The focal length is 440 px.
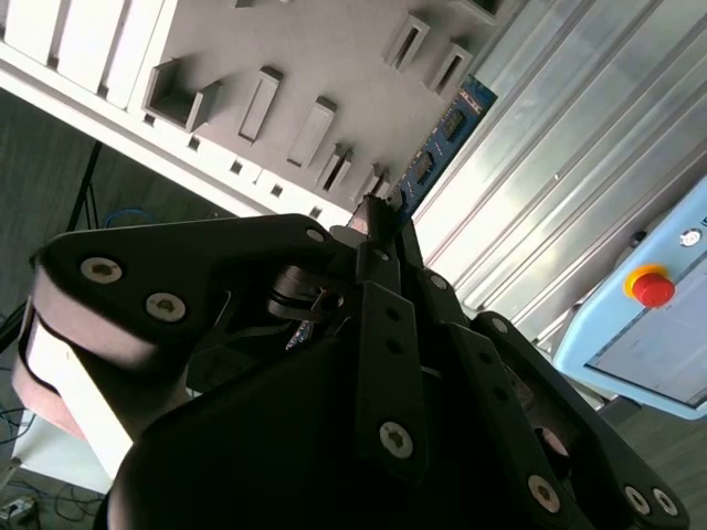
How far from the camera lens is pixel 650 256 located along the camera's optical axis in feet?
1.199

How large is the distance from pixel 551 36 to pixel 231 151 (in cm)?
26.5

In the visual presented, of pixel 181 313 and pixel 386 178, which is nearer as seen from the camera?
pixel 181 313

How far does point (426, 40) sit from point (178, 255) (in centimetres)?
29.4

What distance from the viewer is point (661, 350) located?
1.414 feet

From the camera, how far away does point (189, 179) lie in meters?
0.387

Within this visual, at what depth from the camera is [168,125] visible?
1.195ft

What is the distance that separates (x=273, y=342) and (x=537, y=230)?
1.150 ft

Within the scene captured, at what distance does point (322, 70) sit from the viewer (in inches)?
12.99

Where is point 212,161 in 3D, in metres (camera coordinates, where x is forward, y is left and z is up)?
(0.380, 0.121, 0.087)

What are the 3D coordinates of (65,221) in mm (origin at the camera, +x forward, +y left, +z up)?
(1356, 896, 126)

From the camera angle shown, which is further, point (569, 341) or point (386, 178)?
point (569, 341)

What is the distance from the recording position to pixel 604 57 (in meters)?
0.324

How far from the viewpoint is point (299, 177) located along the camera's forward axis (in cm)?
37.4

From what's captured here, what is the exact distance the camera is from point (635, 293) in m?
0.373

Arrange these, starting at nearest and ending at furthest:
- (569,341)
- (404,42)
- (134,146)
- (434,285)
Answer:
(434,285) → (404,42) → (134,146) → (569,341)

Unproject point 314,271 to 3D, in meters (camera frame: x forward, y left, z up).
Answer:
(0.111, 0.010, -0.002)

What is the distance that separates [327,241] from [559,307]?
15.63 inches

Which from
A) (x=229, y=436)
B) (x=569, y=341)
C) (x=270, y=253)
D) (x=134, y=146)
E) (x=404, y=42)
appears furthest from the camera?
(x=569, y=341)

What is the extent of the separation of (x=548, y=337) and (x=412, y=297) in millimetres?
396

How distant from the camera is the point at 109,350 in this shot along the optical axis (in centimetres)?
7.0

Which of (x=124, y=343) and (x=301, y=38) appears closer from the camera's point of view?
(x=124, y=343)

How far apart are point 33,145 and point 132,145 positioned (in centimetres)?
114.6
